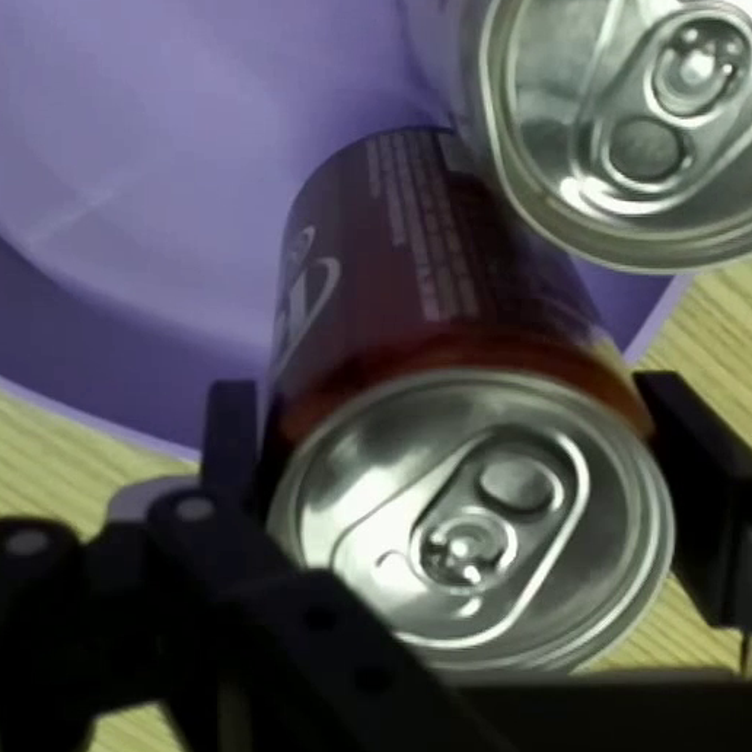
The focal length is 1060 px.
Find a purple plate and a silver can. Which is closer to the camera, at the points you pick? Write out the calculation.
Purple plate: pixel (120, 54), depth ≈ 24.2 cm
Silver can: pixel (470, 496), depth ≈ 14.1 cm
Comparison: 14.1 < 24.2
Answer: silver can
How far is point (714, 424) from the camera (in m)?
0.146
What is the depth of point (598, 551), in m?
0.141
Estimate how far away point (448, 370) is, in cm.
13.6
